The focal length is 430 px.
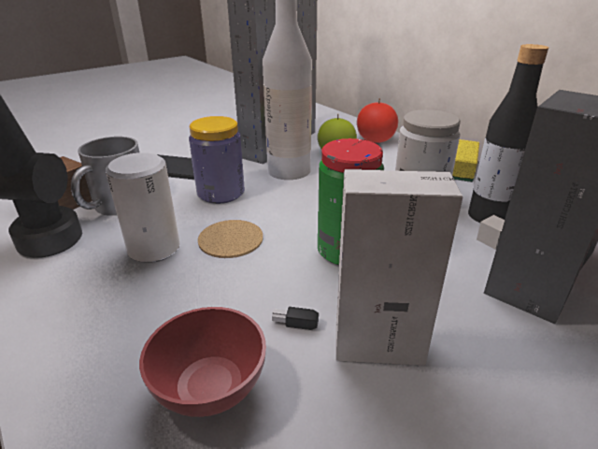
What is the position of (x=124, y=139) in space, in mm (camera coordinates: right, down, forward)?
(-263, -128, 653)

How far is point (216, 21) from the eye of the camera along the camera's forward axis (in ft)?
5.063

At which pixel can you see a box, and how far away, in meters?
(392, 263), 0.342 meters

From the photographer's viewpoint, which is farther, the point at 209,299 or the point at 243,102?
the point at 243,102

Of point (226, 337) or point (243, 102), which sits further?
point (243, 102)

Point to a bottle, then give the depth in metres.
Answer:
(507, 137), 0.541 metres

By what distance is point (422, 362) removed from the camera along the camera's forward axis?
400mm

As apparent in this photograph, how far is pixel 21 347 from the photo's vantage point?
423 mm

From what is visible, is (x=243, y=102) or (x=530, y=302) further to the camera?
(x=243, y=102)

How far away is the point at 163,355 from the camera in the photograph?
38.4 cm

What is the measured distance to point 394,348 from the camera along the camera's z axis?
393 mm

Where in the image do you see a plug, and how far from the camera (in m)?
(296, 317), 0.436 m

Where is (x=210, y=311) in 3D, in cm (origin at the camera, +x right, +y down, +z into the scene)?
(-8.2, 8.1, 40.3)

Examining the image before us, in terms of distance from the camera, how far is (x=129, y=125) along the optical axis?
38.06 inches

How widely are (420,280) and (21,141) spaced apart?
17.86 inches

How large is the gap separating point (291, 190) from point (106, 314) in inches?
13.52

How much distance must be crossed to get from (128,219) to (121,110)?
2.178 ft

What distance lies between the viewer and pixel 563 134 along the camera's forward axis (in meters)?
0.369

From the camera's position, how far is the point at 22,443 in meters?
0.340

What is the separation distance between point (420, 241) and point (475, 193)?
1.063 ft

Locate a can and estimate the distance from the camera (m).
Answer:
(144, 206), 0.493 m
